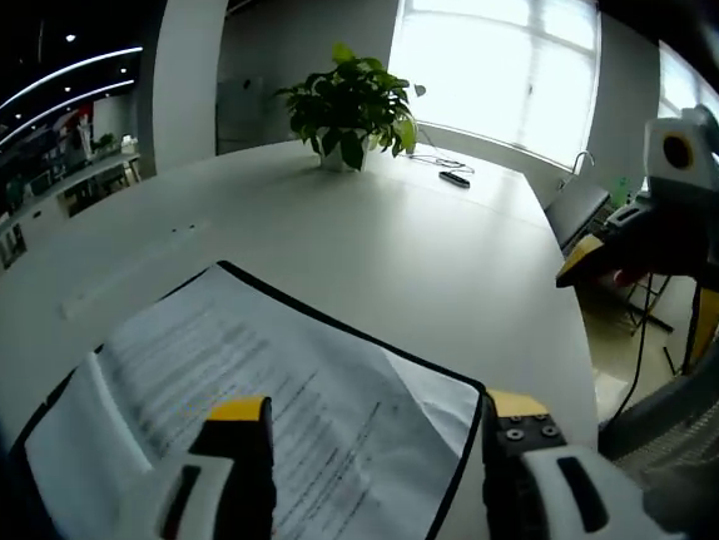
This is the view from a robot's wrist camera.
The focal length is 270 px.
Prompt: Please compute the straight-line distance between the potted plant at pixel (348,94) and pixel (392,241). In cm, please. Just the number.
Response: 43.6

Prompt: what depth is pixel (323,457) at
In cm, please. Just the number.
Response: 12.7

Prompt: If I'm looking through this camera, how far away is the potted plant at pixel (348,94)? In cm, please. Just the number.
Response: 55.1

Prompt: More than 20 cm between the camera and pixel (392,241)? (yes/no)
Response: yes

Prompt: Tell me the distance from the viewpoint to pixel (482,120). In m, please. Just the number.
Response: 1.734

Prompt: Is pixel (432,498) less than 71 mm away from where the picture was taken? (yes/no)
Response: no

